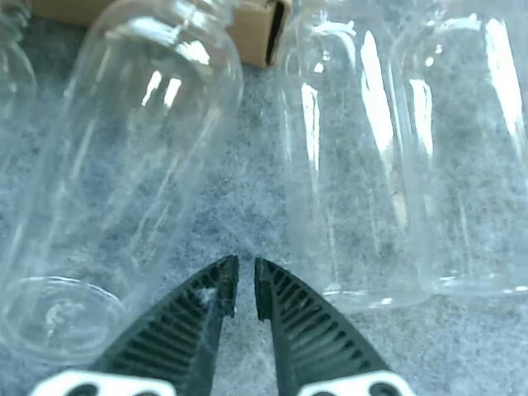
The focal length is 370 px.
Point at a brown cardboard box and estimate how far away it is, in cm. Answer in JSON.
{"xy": [256, 30], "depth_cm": 11.7}
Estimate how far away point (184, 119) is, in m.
0.140
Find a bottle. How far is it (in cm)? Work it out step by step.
Position in the image: (153, 91)
Edges: (45, 145), (191, 200)
Apparent size = sqrt((191 - 45)^2 + (200 - 145)^2) = 156 px
True size ≈ 5.6 cm
Depth = focal length * true size / apparent size = 370 * 5.6 / 156 = 13.3 cm
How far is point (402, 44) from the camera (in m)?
0.150
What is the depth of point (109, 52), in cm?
13.9
